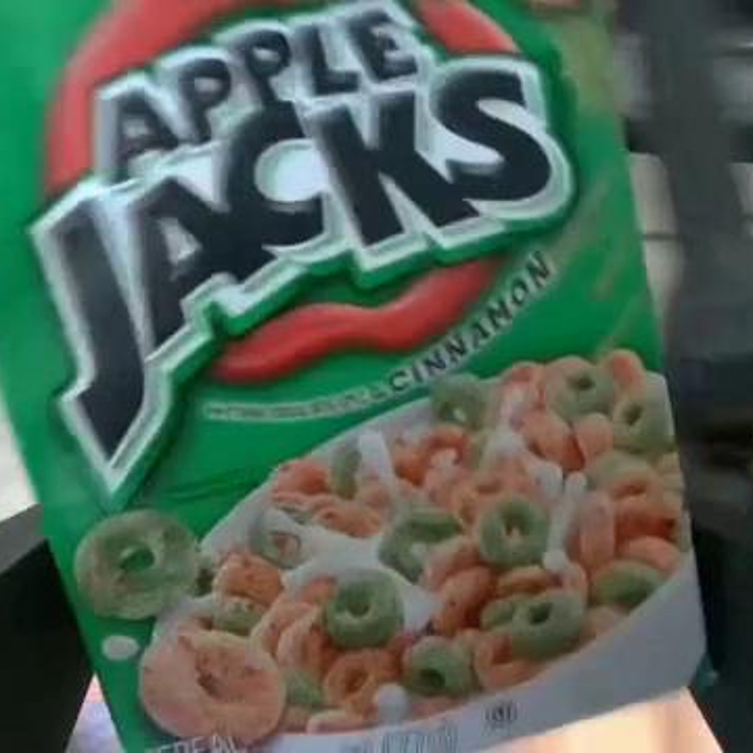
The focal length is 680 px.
**need to line up on the green packet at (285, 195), how much each way**
1.3 centimeters to the left, then 4.9 centimeters up

**In this picture, how far from the camera is the green packet?**
7.1 centimeters

